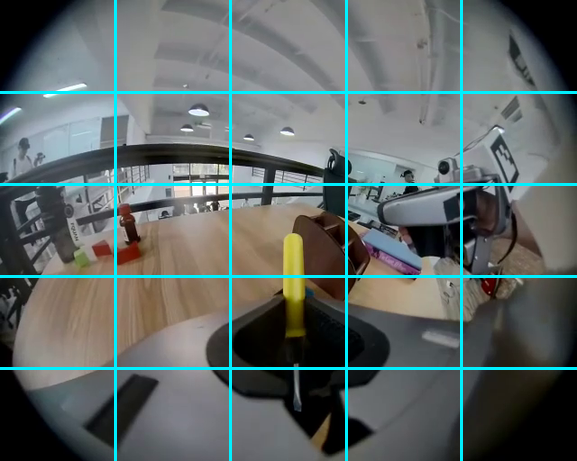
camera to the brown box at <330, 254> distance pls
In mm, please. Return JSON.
{"value_mm": 233}
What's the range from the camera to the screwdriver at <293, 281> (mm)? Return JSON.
{"value_mm": 102}
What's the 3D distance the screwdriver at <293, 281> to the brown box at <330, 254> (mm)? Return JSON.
{"value_mm": 148}
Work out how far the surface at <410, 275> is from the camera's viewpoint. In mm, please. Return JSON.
{"value_mm": 323}
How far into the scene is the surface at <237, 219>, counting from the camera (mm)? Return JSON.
{"value_mm": 486}
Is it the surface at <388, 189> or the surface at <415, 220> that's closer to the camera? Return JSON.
{"value": "surface at <415, 220>"}
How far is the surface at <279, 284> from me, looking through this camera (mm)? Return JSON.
{"value_mm": 252}
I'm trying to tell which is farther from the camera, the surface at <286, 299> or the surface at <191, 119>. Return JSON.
{"value": "surface at <191, 119>"}
